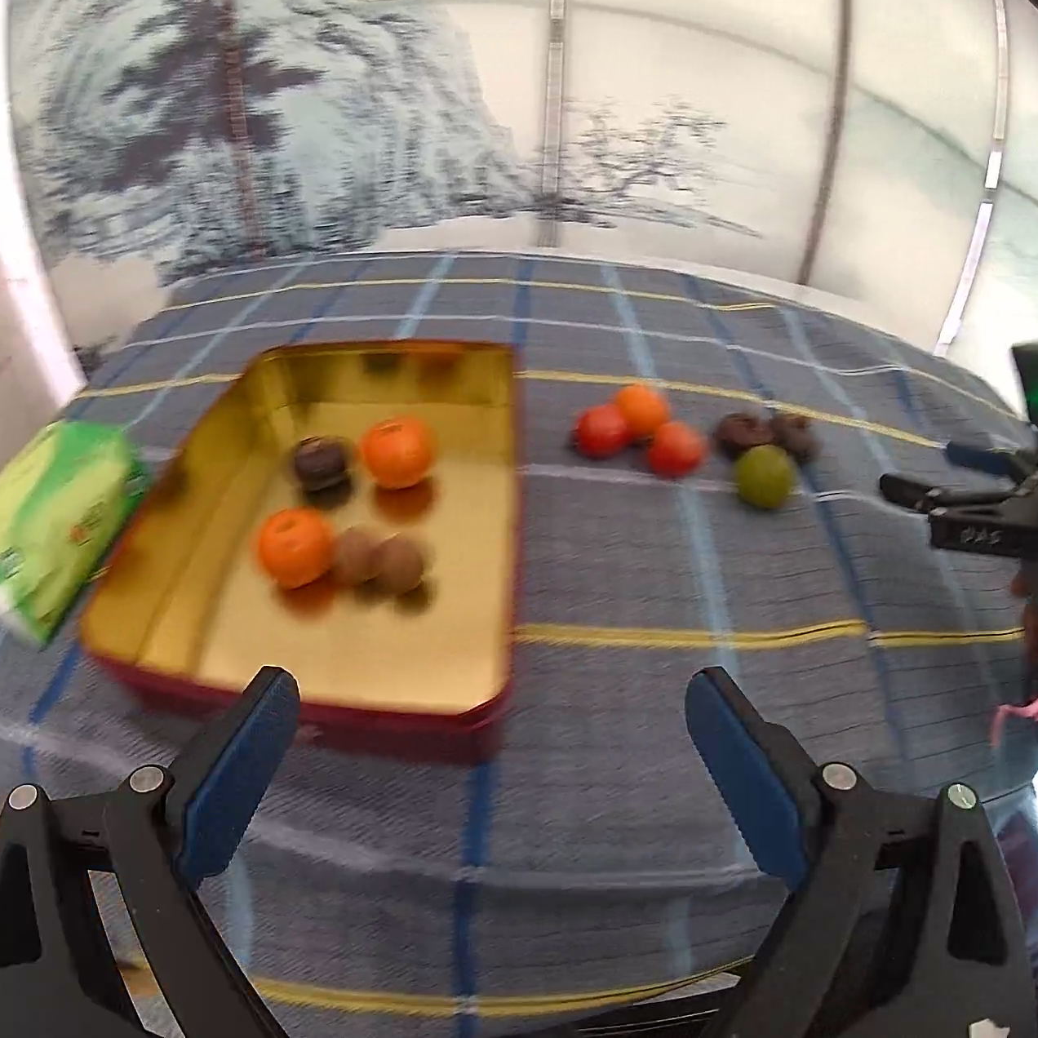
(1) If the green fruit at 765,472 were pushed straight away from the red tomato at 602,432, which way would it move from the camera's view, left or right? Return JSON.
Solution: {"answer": "right"}
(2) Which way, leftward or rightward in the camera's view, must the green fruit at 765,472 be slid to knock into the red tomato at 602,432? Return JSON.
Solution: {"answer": "leftward"}
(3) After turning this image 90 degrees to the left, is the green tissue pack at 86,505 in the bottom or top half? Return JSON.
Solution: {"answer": "bottom"}
